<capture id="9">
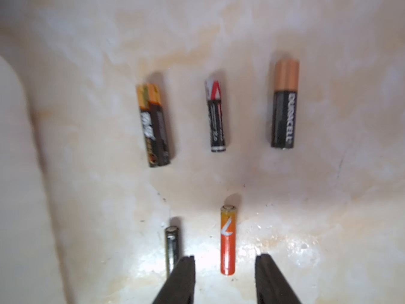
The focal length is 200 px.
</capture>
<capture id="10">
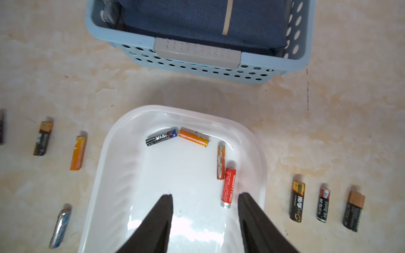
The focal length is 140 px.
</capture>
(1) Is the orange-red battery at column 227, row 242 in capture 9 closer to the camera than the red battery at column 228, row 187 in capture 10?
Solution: Yes.
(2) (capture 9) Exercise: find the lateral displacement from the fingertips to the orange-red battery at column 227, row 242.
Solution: Right 0.2 cm.
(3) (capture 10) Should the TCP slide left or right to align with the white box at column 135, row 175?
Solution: Left.
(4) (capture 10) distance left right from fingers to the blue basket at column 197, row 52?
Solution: Left 0.7 cm.
